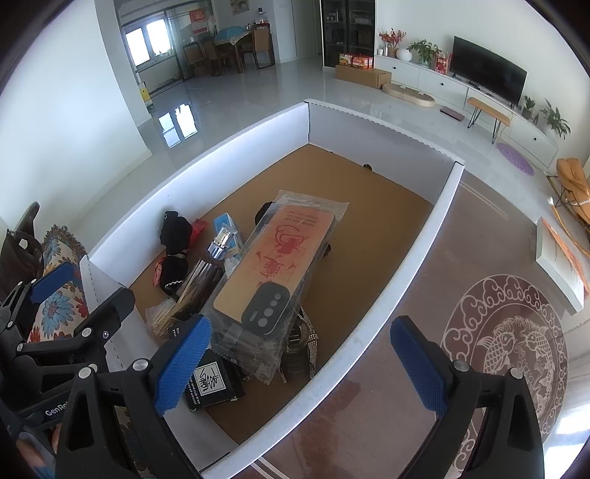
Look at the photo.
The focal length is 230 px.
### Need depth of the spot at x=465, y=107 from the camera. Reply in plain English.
About 158.1 cm.

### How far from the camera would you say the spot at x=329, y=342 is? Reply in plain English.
It's roughly 21.4 cm from the lens.

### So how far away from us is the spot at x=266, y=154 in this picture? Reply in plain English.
It's about 37.1 cm away.

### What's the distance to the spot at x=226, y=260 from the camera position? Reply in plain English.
24.1 cm, roughly.

